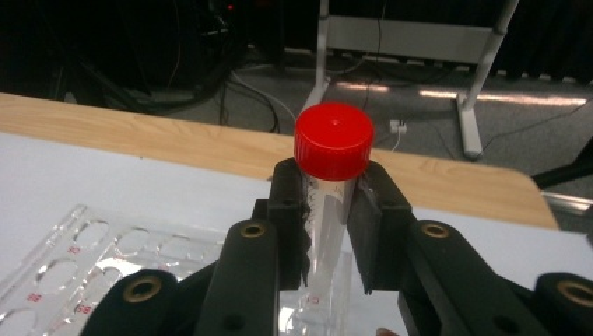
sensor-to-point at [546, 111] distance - 152 centimeters
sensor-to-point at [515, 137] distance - 136 centimeters
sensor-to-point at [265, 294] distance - 5 centimeters
